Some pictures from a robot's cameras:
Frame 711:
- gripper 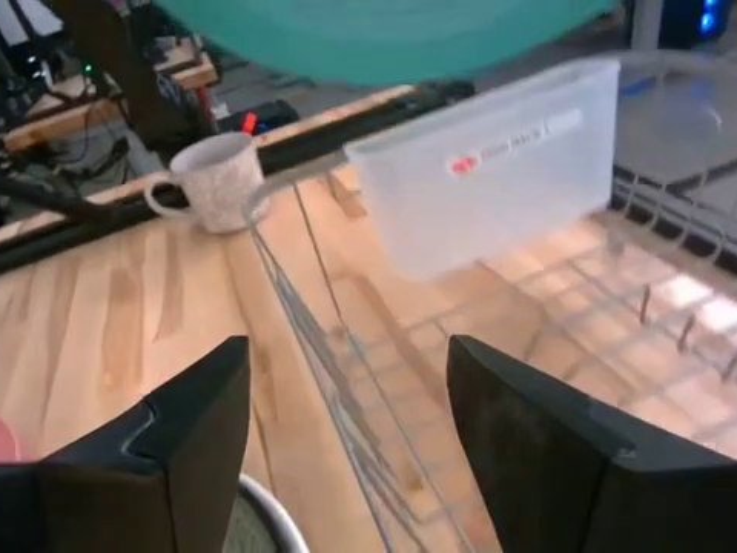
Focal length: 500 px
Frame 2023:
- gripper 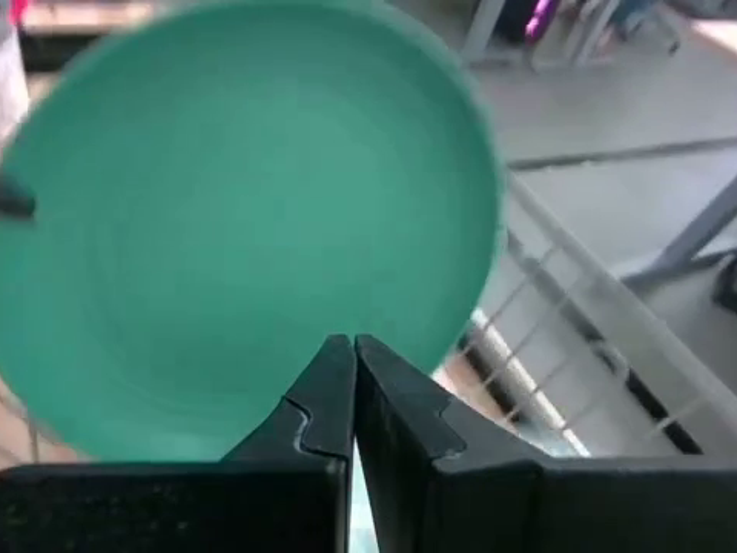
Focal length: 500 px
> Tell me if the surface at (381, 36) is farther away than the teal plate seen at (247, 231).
no
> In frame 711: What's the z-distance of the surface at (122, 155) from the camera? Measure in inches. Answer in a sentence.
Seen from the camera, the surface at (122, 155) lies at a depth of 78.0 inches.
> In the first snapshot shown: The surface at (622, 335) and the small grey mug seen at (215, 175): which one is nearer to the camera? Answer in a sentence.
When the surface at (622, 335) and the small grey mug seen at (215, 175) are compared by distance to the camera, the closer is the surface at (622, 335).
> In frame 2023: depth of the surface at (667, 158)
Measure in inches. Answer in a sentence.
The z-distance from the camera to the surface at (667, 158) is 105.6 inches.
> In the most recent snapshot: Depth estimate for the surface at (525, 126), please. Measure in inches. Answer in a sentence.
Along the camera's viewing axis, the surface at (525, 126) is 102.6 inches out.
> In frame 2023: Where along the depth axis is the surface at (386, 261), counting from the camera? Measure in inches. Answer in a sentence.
The camera is separated from the surface at (386, 261) by 10.8 inches.
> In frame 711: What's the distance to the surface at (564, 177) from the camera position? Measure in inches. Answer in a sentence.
The surface at (564, 177) is at a depth of 14.2 inches.
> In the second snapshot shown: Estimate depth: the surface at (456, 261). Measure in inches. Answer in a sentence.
Measured from the camera, the surface at (456, 261) is 11.3 inches away.
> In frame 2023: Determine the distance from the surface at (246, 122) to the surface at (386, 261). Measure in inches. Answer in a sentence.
The surface at (246, 122) and the surface at (386, 261) are 4.2 inches apart.
